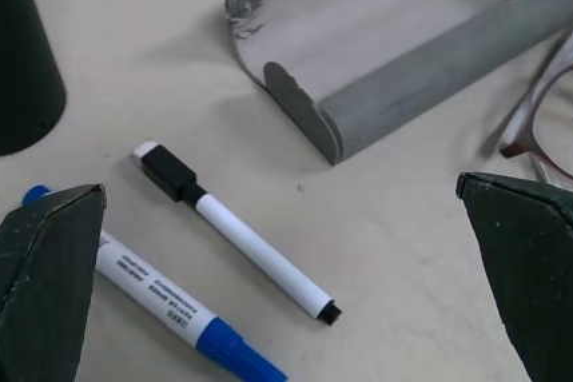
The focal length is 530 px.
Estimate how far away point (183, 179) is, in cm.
21.2
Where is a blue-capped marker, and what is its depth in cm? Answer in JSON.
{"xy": [183, 315], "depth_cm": 17.6}
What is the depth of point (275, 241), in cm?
20.6
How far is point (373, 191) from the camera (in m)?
0.217
